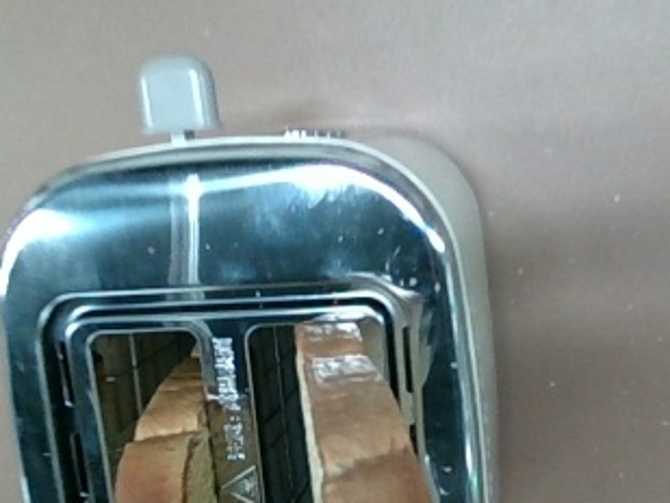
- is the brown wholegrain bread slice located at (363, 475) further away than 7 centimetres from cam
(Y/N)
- Y
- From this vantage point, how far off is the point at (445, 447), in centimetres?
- About 26 centimetres from the camera.
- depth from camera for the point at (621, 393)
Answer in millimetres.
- 426 millimetres.
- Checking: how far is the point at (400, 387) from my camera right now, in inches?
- Estimated at 10 inches.
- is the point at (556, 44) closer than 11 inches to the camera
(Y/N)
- N
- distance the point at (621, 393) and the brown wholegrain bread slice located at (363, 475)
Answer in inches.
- Roughly 13 inches in a straight line.
